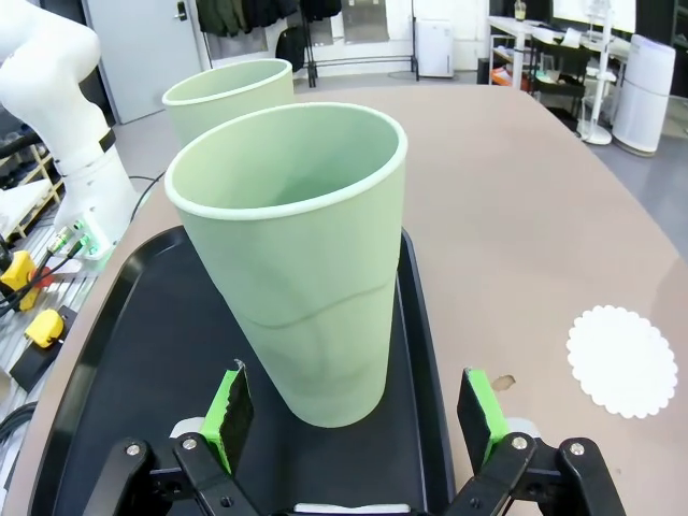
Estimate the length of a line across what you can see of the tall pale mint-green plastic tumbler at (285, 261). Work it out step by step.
True span ~ 7.2 cm
Edges: (199, 254), (396, 270)
Apparent span = sqrt((396 - 199)**2 + (270 - 254)**2) = 198 px
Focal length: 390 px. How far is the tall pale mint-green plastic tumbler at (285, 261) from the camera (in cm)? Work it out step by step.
Depth = focal length * true span / apparent span = 390 * 7.2 / 198 = 14.2 cm
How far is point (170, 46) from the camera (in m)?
3.144
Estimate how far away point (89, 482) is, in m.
0.191
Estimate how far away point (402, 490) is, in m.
0.185
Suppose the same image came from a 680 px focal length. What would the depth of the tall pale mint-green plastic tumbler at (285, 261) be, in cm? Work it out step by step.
Depth = focal length * true span / apparent span = 680 * 7.2 / 198 = 24.7 cm
